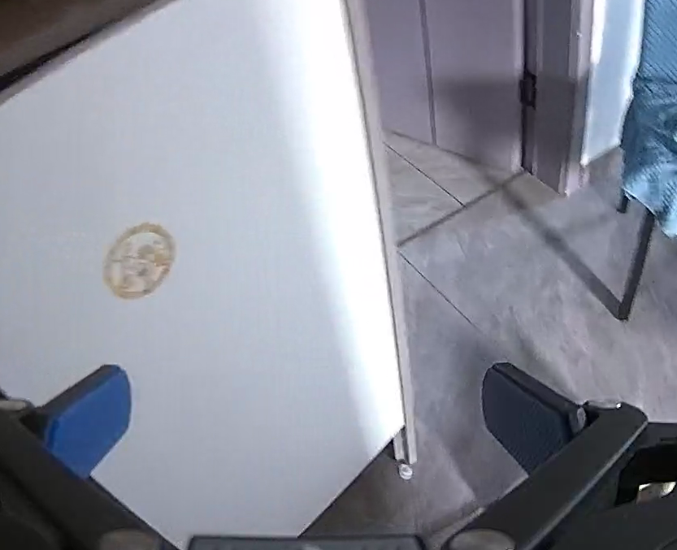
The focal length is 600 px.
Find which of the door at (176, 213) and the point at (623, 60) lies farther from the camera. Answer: The point at (623, 60)
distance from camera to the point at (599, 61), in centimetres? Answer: Approximately 131 centimetres
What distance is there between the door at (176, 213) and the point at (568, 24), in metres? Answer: Approximately 1.12 metres
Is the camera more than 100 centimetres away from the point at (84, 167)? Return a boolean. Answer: False
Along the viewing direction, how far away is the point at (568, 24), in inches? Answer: Approximately 48 inches
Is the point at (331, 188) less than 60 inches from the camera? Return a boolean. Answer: True
